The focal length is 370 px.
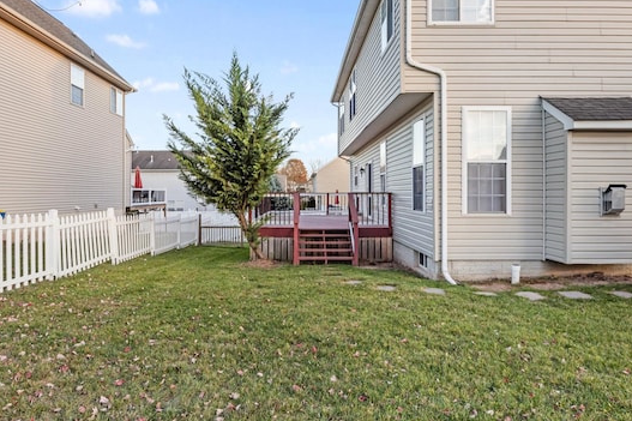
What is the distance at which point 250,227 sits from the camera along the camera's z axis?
28.2ft

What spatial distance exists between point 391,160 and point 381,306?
543 cm

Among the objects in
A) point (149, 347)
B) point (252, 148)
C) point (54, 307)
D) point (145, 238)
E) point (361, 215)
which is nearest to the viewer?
point (149, 347)

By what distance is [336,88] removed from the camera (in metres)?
15.0

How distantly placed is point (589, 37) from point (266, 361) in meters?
7.41

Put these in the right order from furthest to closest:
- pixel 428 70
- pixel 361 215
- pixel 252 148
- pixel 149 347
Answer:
pixel 361 215, pixel 252 148, pixel 428 70, pixel 149 347

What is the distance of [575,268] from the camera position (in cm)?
662

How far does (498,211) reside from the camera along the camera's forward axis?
21.5ft

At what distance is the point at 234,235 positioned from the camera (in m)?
14.3

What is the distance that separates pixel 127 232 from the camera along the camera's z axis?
28.2 feet

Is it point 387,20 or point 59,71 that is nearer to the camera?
point 387,20

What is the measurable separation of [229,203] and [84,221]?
9.49 ft

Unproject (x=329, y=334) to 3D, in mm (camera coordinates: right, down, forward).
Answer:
(127, 1251, 3839)

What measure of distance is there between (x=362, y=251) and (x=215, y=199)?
3777 mm

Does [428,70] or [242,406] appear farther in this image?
[428,70]

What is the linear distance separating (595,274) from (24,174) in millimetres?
14617

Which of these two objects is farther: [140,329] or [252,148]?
[252,148]

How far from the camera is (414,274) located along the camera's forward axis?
24.3ft

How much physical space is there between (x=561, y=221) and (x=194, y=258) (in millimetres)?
7714

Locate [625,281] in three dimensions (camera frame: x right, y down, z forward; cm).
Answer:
(497, 113, 627)

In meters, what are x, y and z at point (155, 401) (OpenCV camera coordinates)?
(-1.12, 1.32, 2.58)

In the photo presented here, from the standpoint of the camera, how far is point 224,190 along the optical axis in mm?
8163

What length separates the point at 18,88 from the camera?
10.7 metres
